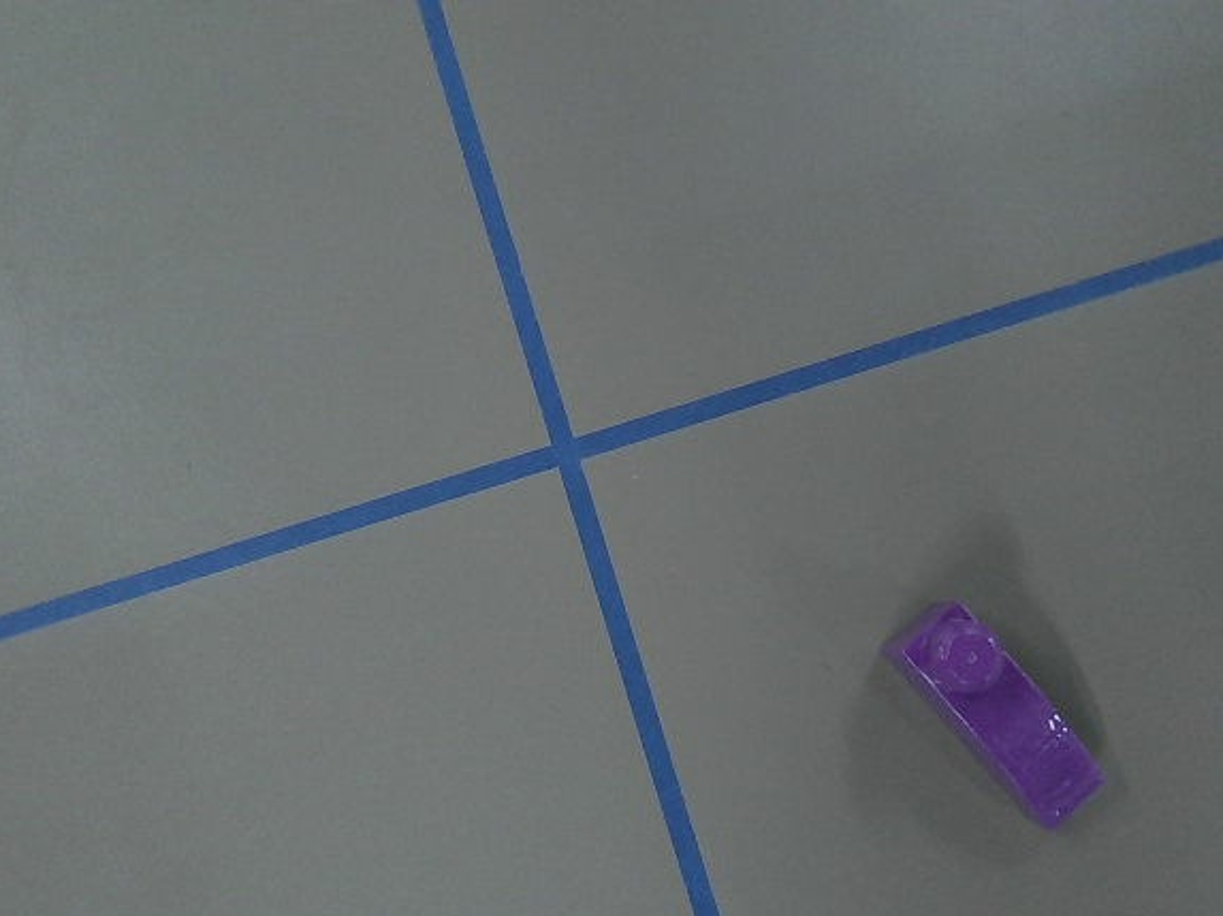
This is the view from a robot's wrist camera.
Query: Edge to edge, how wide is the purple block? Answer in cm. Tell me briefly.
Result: About 3.4 centimetres.
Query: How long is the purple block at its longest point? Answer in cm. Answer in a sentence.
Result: I'd put the purple block at 9.5 centimetres.
